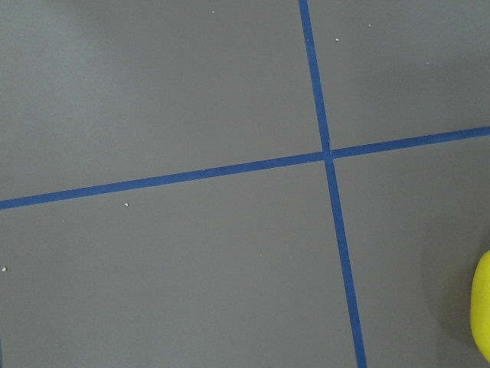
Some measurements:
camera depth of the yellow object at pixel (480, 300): 0.346 m.
